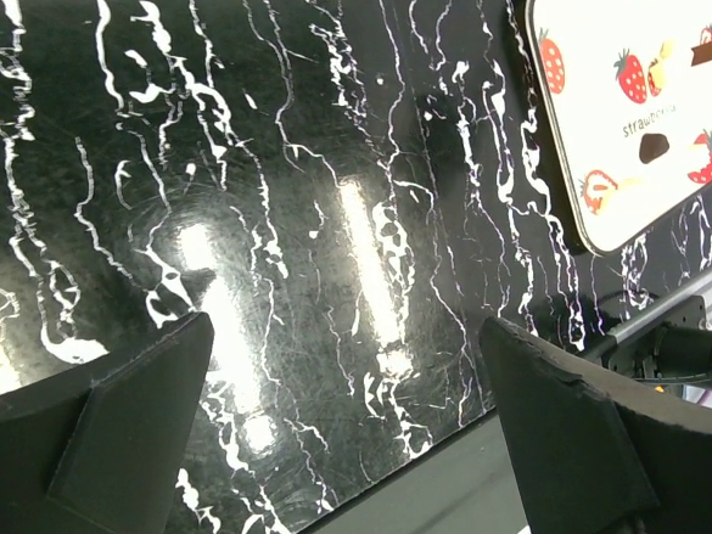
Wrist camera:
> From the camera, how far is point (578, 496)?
3.5in
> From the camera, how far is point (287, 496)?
12.9in
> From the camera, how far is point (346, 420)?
13.7in
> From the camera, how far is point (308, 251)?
12.9in
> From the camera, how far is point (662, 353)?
20.1in
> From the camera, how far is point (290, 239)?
12.6in
